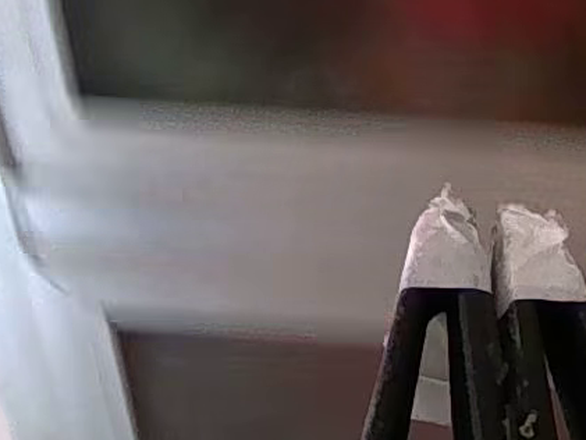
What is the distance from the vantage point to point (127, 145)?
393mm

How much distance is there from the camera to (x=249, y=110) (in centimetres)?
37.4

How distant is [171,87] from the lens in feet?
1.23

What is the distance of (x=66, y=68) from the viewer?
14.89 inches

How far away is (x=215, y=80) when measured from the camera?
1.214 ft

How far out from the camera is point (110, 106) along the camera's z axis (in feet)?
1.26

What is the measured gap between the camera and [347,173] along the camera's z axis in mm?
382

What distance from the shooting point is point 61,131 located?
0.40 meters

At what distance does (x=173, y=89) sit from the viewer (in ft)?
1.23
